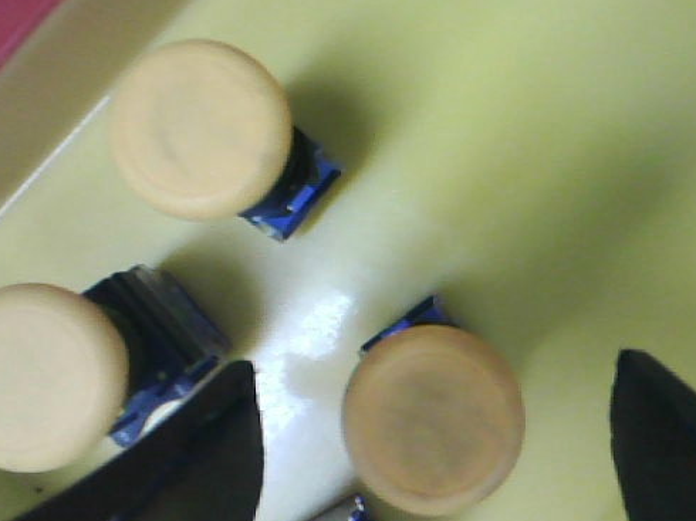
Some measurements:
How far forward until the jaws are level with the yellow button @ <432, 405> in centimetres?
approximately 2.0 cm
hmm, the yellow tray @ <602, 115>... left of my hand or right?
right
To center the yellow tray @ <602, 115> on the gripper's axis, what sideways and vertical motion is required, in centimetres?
5.0 cm to the right, 2.4 cm up
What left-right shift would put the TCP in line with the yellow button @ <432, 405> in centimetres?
0.3 cm to the left
